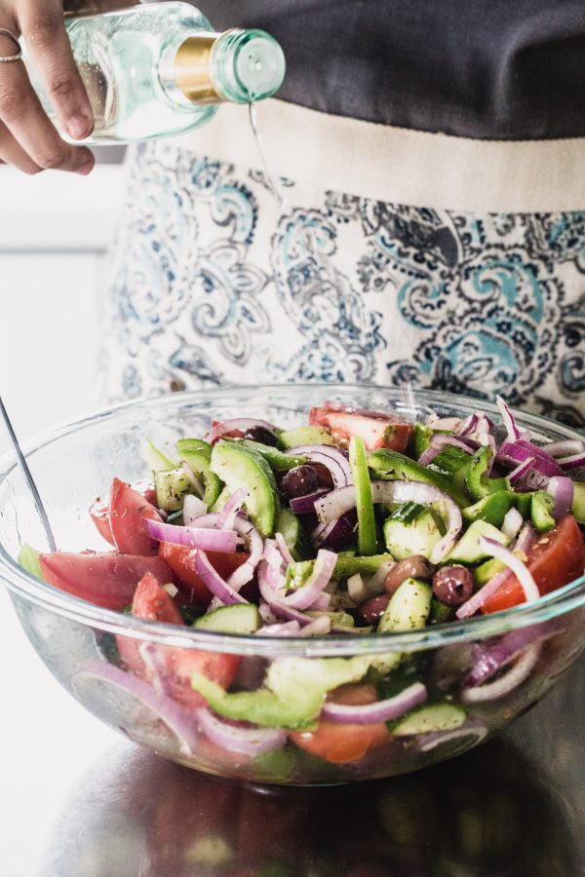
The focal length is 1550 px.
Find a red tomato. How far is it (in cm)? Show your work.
Position in the image: (101, 575)
Opposite edges: (42, 572), (172, 578)
Span in pixels = √((172 - 42)² + (578 - 572)²) = 130 px
True span ≈ 6.0 cm
Distance = focal length · true span / span in pixels = 1550 · 6.0 / 130 = 71.5 cm
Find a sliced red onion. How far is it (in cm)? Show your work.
Position in the image: (146, 700)
Opposite edges: (88, 663), (196, 735)
Span in pixels = √((196 - 88)² + (735 - 663)²) = 130 px
True span ≈ 5.6 cm
Distance = focal length · true span / span in pixels = 1550 · 5.6 / 130 = 66.8 cm
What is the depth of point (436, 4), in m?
0.980
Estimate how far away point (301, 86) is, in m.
1.023
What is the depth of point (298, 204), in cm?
104.9
